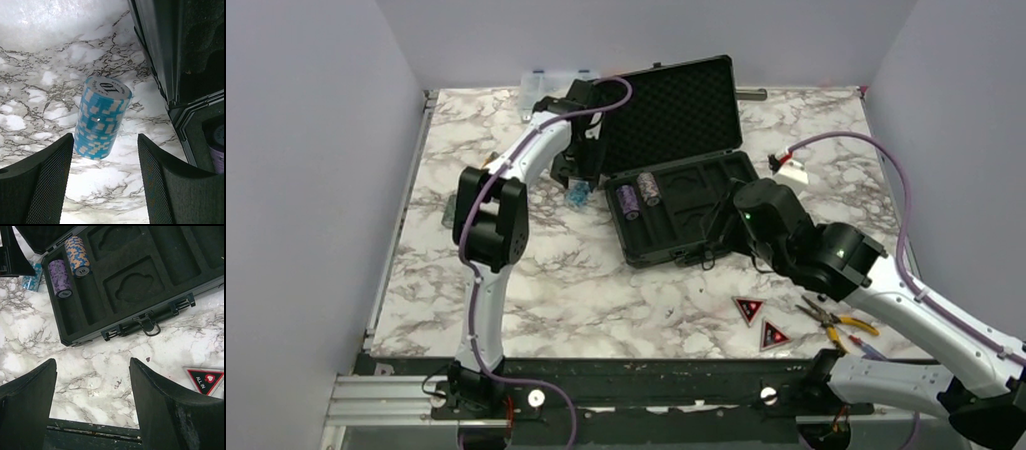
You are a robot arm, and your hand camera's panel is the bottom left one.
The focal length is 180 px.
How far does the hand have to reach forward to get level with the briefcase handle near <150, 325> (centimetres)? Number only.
13.7
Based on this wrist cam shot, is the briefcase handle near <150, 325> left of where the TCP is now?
No.
